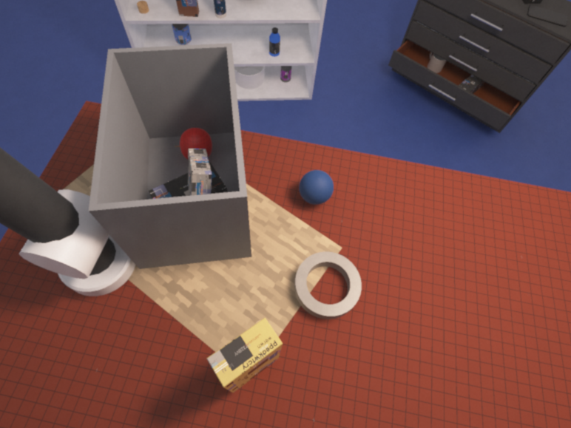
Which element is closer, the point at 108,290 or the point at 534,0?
the point at 108,290

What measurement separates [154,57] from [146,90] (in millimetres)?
78

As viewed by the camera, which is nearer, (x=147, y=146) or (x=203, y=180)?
(x=203, y=180)

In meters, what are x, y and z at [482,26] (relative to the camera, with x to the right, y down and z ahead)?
(0.892, -0.847, 1.700)

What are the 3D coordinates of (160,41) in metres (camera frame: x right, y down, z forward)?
(-0.619, -0.857, 1.855)

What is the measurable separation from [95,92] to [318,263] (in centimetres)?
187.0

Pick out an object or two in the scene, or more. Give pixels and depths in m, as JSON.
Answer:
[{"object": "box", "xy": [199, 172], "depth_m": 0.551}, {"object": "ball", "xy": [316, 187], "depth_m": 0.691}]

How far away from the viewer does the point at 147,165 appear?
75.6 cm

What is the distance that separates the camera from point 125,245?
22.57 inches

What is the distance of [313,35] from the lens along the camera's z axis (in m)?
1.833

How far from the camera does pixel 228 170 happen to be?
768 mm

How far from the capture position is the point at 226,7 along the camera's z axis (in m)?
1.642

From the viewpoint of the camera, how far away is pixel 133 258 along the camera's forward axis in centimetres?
62.0

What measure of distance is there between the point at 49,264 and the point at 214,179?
11.15 inches

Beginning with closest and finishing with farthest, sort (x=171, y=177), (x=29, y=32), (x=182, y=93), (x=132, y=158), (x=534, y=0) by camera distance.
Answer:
(x=132, y=158), (x=182, y=93), (x=171, y=177), (x=534, y=0), (x=29, y=32)

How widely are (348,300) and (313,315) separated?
0.066 meters

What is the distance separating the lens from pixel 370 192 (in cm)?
76.4

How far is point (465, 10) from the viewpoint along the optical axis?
66.96 inches
